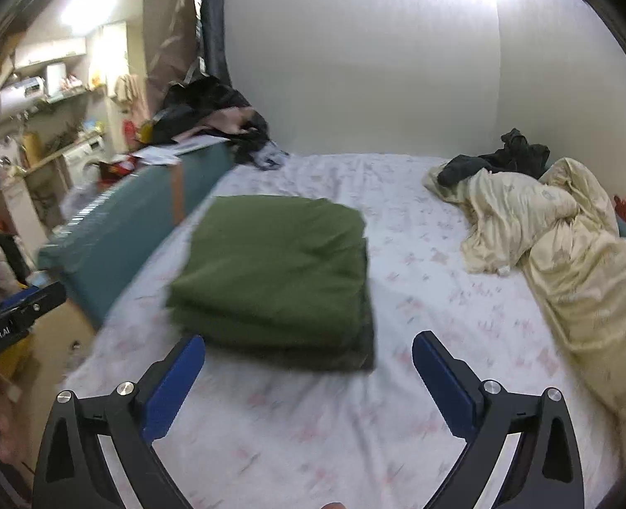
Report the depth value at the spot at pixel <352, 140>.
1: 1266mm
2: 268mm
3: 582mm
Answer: 1
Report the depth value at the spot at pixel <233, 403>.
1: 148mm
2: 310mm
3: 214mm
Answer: 2
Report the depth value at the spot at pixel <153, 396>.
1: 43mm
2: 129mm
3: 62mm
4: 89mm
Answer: 3
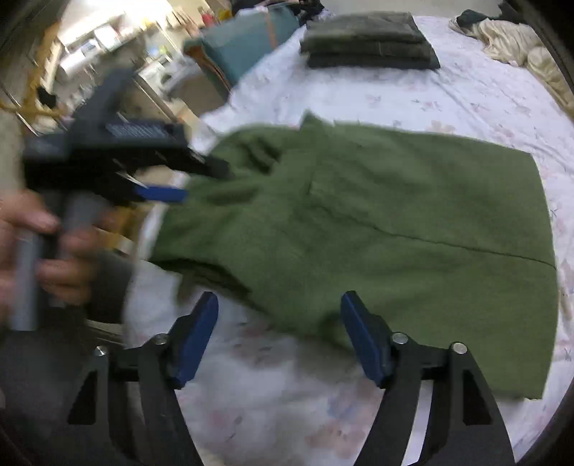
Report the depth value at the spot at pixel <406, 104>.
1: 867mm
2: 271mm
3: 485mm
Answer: 2
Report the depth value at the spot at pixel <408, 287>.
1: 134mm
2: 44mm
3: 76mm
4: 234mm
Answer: 1
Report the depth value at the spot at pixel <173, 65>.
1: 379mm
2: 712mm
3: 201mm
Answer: 2
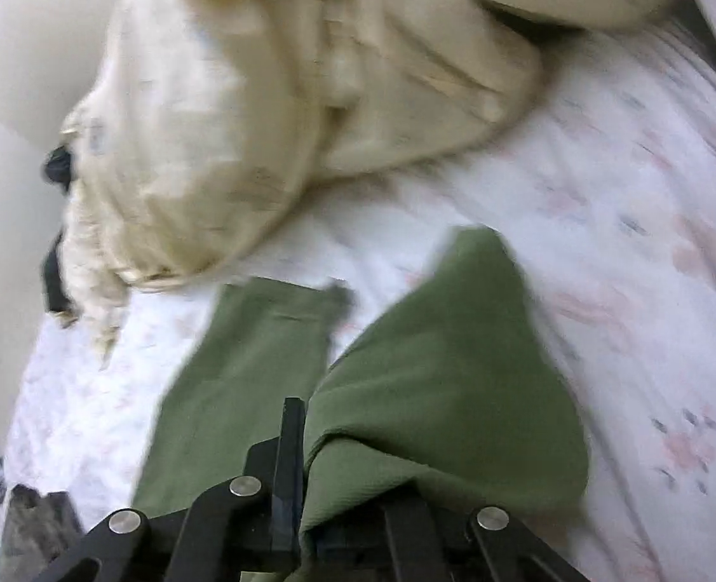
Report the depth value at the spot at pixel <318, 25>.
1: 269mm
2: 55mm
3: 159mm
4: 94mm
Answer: 1
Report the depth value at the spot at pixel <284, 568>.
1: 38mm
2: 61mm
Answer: 2
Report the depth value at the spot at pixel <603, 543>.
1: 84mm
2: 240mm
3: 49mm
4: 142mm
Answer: 4
